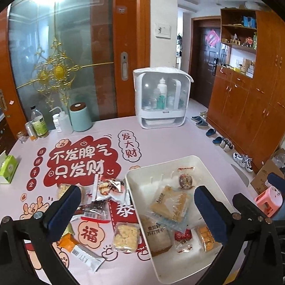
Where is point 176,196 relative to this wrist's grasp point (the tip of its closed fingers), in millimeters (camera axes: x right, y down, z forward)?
(107, 113, 229)

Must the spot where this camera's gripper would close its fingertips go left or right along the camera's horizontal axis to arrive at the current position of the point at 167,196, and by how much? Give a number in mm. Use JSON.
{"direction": "right", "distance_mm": 80}

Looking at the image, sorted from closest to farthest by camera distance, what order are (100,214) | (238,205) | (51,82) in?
(238,205) → (100,214) → (51,82)

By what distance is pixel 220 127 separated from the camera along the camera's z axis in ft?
6.335

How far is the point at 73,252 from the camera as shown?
22.3cm

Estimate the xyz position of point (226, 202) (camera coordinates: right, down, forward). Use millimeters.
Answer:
(229, 159, 286)

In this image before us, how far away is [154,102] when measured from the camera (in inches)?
24.19

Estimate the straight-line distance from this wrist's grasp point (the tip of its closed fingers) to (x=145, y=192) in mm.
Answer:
297

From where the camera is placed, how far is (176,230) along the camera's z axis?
0.909ft

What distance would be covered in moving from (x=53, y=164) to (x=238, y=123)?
2065 millimetres

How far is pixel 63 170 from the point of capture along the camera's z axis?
457 millimetres

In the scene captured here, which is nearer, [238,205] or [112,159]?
[238,205]

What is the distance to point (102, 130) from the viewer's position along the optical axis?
666 mm

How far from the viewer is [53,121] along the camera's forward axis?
61.5 cm

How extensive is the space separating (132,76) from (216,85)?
1.759 meters

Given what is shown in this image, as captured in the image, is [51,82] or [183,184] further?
[51,82]

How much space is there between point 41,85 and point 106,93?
39.2 centimetres

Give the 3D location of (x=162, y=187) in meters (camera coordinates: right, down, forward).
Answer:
(0.066, 0.145, 0.421)

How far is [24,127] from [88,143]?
501 mm

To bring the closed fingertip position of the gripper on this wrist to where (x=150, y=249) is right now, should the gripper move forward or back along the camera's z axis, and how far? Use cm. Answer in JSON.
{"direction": "forward", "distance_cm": 12.6}

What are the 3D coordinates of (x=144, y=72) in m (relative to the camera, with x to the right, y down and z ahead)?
(0.011, -0.300, 0.522)

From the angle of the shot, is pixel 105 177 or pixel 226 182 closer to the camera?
pixel 105 177

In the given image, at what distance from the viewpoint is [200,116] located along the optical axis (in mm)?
2395

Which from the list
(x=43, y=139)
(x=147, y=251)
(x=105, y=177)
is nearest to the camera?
(x=147, y=251)

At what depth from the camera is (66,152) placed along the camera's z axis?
538 mm

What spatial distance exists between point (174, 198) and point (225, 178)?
0.251 meters

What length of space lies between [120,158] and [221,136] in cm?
190.7
